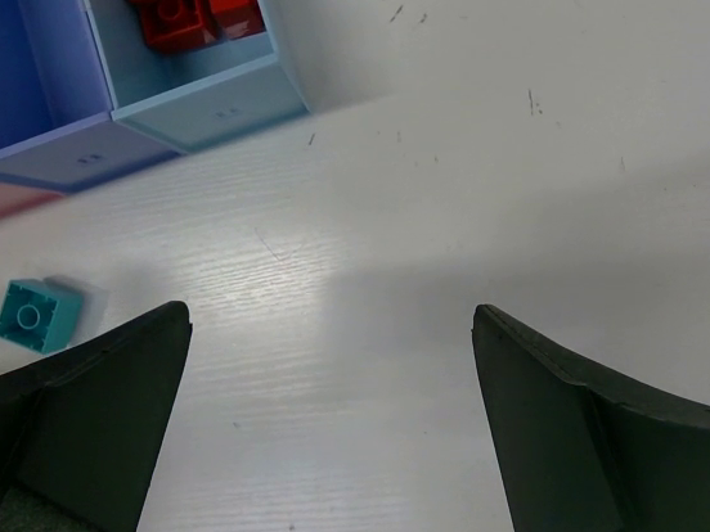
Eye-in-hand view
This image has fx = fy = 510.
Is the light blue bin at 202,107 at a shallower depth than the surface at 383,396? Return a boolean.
true
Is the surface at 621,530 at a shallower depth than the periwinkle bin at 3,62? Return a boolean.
true
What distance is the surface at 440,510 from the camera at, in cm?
26.5 cm
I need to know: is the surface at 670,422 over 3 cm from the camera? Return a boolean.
true
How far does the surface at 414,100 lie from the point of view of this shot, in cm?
26.4 cm
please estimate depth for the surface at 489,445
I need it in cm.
26.2 cm
